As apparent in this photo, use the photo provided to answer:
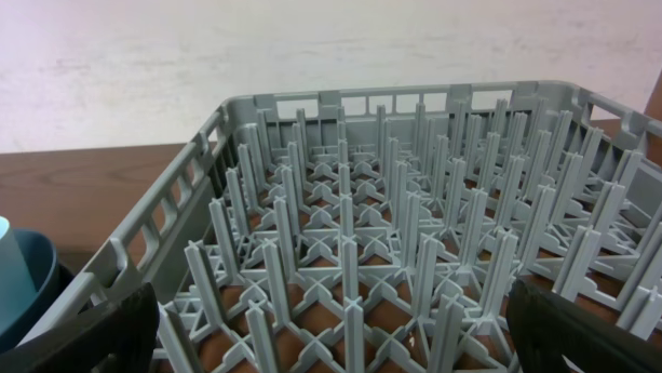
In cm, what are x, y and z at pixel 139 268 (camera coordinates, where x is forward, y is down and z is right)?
(26.3, 6.2, -14.4)

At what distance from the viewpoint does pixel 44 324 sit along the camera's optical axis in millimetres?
178

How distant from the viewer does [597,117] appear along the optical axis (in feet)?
1.691

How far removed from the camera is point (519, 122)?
424mm

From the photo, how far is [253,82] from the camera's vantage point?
0.566 metres

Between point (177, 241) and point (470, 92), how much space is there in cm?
39.5

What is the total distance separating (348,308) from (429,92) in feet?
1.222

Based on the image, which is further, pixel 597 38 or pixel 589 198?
pixel 597 38

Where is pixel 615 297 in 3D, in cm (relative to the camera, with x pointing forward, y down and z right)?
(28.3, 9.0, 23.0)

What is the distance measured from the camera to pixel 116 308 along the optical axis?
0.257 feet

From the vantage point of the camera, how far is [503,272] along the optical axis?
246 mm

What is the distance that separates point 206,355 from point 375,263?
16.4 centimetres

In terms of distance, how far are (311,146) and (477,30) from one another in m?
0.310

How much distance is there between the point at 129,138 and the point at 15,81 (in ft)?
0.613

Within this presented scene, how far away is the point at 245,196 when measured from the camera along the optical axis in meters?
0.416

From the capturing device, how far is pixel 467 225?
300mm

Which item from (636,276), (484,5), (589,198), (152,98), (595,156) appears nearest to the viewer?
(636,276)

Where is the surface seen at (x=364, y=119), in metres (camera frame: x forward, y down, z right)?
(0.510, -0.098, 0.049)

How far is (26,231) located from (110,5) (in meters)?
0.362

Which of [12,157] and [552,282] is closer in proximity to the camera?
[552,282]

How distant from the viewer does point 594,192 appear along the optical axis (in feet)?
1.347

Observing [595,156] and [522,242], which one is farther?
[595,156]

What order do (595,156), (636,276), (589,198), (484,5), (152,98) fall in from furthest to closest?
1. (152,98)
2. (484,5)
3. (595,156)
4. (589,198)
5. (636,276)
